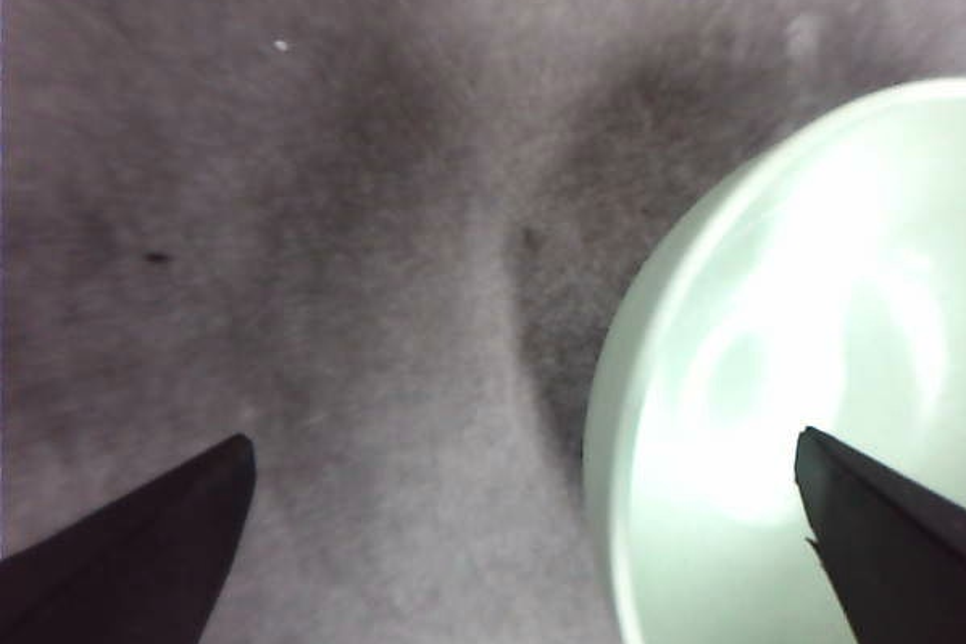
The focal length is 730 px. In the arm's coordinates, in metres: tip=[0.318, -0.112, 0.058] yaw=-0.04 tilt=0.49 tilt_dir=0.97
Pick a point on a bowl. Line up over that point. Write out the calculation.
Bowl: pixel (841, 291)
Where the gripper would land: (487, 420)
Gap right in the image ~ 0.083 m
Gap up in the image ~ 0.027 m
Image right, in the arm's axes = (cos(yaw), sin(yaw)) = (cos(-0.04), sin(-0.04)) = (0.999, -0.040)
Image up, in the arm's axes = (-sin(yaw), cos(yaw)) = (0.040, 0.999)
Move = gap right * image right + gap up * image up = 0.083 * (0.999, -0.040) + 0.027 * (0.040, 0.999) = (0.084, 0.024) m
Target = tip + move = (0.318, -0.112) + (0.084, 0.024) = (0.402, -0.088) m
Distance to move = sqrt(0.084**2 + 0.024**2) = 0.087 m
Lined up already (within 0.02 m)? 0.087 >= 0.02, so no
